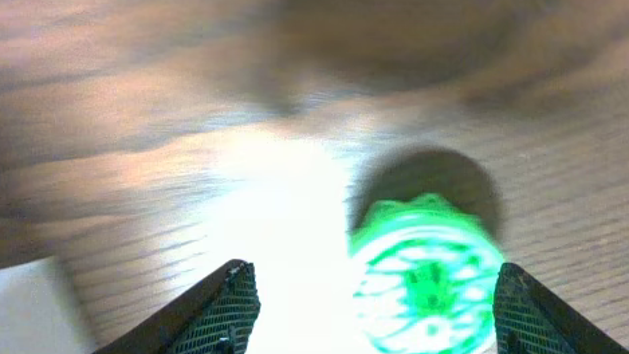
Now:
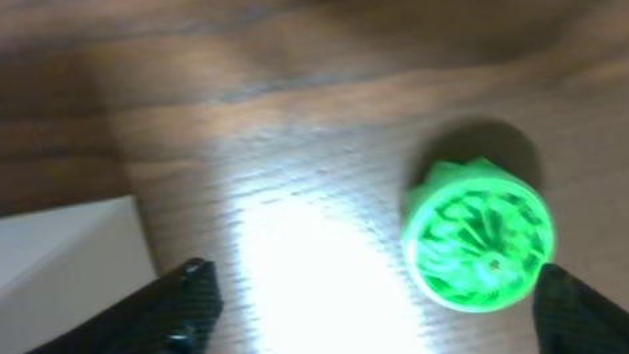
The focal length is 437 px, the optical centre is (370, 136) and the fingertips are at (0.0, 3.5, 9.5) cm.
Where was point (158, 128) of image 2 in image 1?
[67, 182]
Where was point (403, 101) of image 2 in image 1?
[333, 135]
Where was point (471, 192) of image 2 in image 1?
[413, 240]
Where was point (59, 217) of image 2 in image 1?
out of view
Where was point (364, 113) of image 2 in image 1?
[291, 151]
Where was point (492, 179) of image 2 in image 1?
[433, 225]
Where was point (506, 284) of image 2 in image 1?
[452, 344]
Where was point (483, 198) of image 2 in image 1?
[426, 248]
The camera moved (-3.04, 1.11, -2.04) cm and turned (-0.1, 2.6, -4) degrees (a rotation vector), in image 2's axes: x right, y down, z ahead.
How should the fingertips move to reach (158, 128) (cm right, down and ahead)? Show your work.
Match in image 1: (67, 182)
Lens distortion: small
With the camera's turn undone = (67, 182) rotated by (0.1, -2.6, 4) degrees = (34, 160)
Disparity in x = 34 - 158 = -124 px
Pixels from centre = 34 - 370 = -336 px
Depth = (focal length * move right - pixels from centre * move ahead) / disparity = (437 * (-3.04) - (-336) * (-2.04)) / (-124) = (-1328.48 - 685.44) / (-124) = -2013.92 / (-124) = 16.2 cm
Right of the camera = (x - centre x) * depth / focal length = (158 - 370) * 16.2 / 437 = -7.9 cm
Down from the camera = (y - centre y) * depth / focal length = (128 - 136) * 16.2 / 437 = -0.3 cm
Offset = (right, down, depth) - fingertips = (-7.9, -0.3, 16.2) - (0.0, 3.5, 9.5) = (-7.9, -3.8, 6.7) cm
Between the fingers? no
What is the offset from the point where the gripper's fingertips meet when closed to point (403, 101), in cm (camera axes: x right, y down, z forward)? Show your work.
Match in image 1: (333, 135)
Lens distortion: small
With the camera's turn undone = (333, 135) rotated by (0.1, -2.6, 4) degrees = (313, 131)
Disparity in x = 313 - 403 = -90 px
Pixels from centre = 313 - 370 = -57 px
Depth = (focal length * move right - pixels from centre * move ahead) / disparity = (437 * (-3.04) - (-57) * (-2.04)) / (-90) = (-1328.48 - 116.28) / (-90) = -1444.76 / (-90) = 16.1 cm
Right of the camera = (x - centre x) * depth / focal length = (403 - 370) * 16.1 / 437 = 1.2 cm
Down from the camera = (y - centre y) * depth / focal length = (101 - 136) * 16.1 / 437 = -1.3 cm
Offset = (right, down, depth) - fingertips = (1.2, -1.3, 16.1) - (0.0, 3.5, 9.5) = (1.2, -4.8, 6.6) cm
Between the fingers? no
